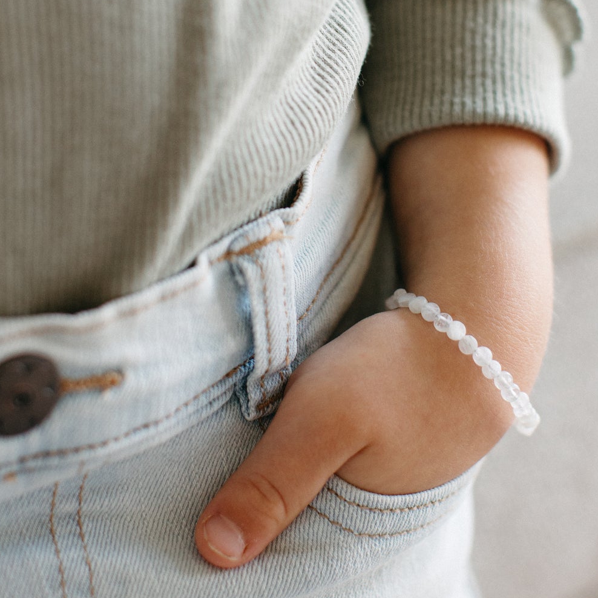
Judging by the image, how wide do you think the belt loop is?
approx. 1.0 cm
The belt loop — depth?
approx. 34.9 cm
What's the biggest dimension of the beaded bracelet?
approx. 4.8 cm
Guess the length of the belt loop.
approx. 4.5 cm
